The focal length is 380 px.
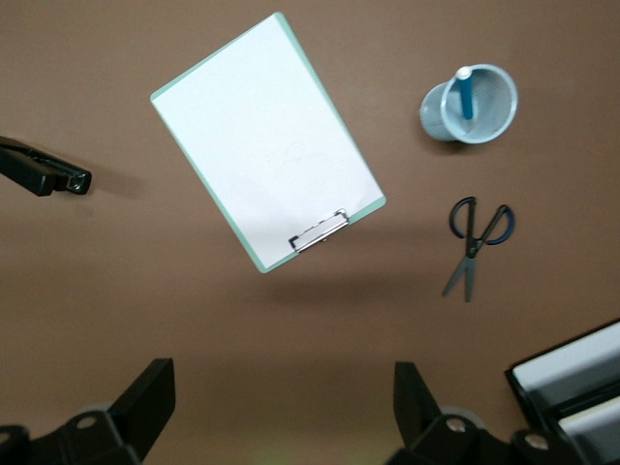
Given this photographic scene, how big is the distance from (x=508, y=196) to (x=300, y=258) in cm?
32.5

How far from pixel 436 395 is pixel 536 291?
234mm

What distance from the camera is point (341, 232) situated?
571 millimetres

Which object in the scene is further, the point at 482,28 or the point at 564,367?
the point at 564,367

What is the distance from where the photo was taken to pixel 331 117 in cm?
53.8

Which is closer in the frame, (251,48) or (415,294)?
(251,48)

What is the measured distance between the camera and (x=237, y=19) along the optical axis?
20.32 inches

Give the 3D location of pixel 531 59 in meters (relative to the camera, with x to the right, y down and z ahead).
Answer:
(0.306, -0.245, 0.519)

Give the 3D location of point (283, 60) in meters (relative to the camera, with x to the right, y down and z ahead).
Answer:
(-0.041, -0.244, 0.524)

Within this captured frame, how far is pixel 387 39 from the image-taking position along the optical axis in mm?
518

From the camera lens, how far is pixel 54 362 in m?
0.622

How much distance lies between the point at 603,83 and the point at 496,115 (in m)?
0.192

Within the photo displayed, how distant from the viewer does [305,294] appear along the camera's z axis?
59.1 cm

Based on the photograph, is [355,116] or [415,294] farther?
[415,294]

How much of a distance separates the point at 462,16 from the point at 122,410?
593 millimetres

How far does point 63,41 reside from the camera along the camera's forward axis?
525 mm

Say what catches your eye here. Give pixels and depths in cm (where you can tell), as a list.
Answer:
- blue marker [464, 92]: 44.9 cm
- black tray [572, 383]: 59.1 cm
- scissors [473, 241]: 56.6 cm
- mesh cup [472, 126]

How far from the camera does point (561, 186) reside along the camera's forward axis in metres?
0.552
